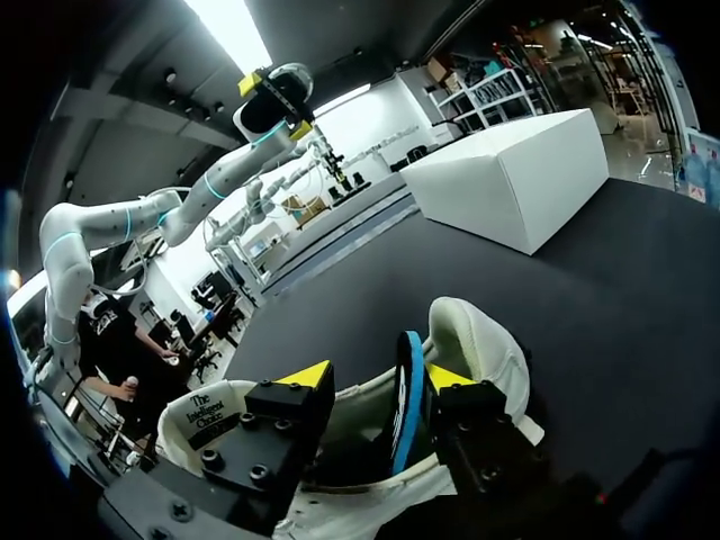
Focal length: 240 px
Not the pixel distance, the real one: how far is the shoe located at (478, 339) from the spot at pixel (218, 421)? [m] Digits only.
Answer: 0.129
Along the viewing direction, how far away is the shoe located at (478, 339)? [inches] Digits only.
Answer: 3.9
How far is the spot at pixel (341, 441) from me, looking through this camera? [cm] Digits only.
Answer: 12.9
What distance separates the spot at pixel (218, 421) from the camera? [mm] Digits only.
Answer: 77
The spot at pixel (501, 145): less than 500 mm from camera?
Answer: yes
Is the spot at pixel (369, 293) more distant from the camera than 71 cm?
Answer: no
